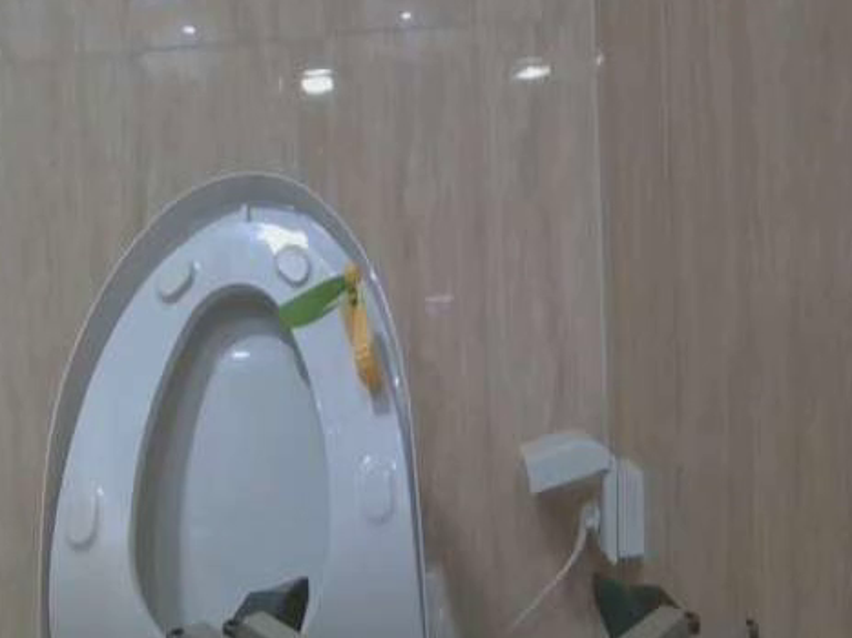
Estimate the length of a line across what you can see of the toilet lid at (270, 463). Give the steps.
True size ≈ 37.0 cm
Opposite edges: (46, 476), (412, 456)
Size in the image = √((412 - 46)² + (476 - 456)²) = 367 px
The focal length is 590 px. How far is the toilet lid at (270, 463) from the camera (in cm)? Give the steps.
Depth = focal length · true size / size in the image = 590 · 37.0 / 367 = 59.5 cm
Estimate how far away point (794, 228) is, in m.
0.461
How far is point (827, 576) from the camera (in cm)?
43.6
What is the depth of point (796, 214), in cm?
45.8
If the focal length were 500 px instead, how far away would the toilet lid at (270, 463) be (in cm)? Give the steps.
Depth = focal length · true size / size in the image = 500 · 37.0 / 367 = 50.4 cm
